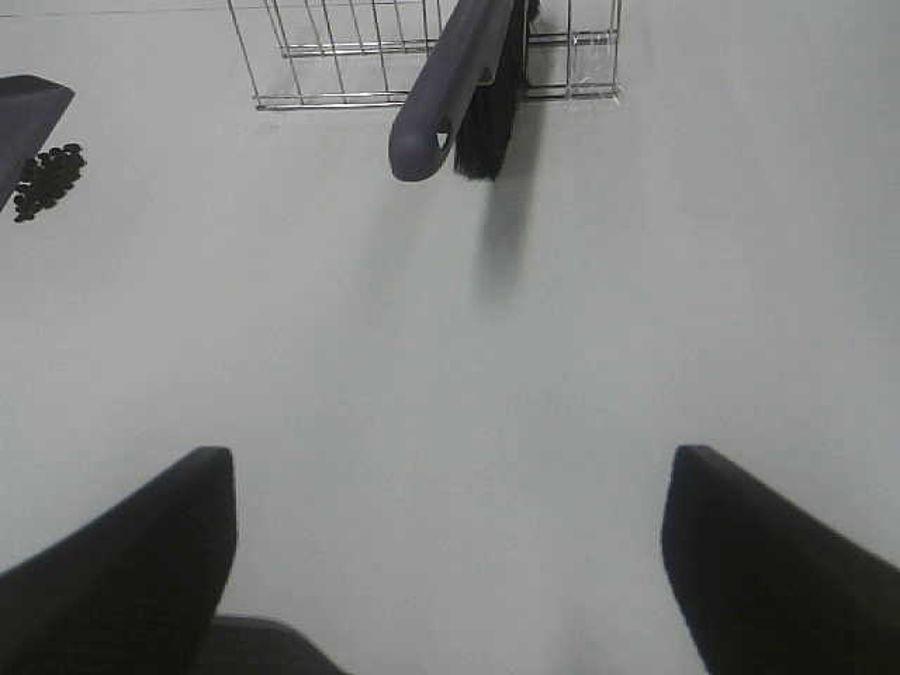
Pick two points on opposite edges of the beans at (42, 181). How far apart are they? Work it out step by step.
True span ≈ 7.6 cm
Edge pixels: (14, 210), (79, 145)
Apparent span = √((79 − 14)² + (210 − 145)²) = 92 px
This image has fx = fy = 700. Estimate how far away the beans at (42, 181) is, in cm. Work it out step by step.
Depth = focal length × true span / apparent span = 700 × 7.6 / 92 = 57.8 cm
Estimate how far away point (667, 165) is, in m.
0.505
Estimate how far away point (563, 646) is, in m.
0.314
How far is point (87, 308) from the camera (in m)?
0.460
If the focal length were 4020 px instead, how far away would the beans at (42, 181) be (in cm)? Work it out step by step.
Depth = focal length × true span / apparent span = 4020 × 7.6 / 92 = 332.1 cm
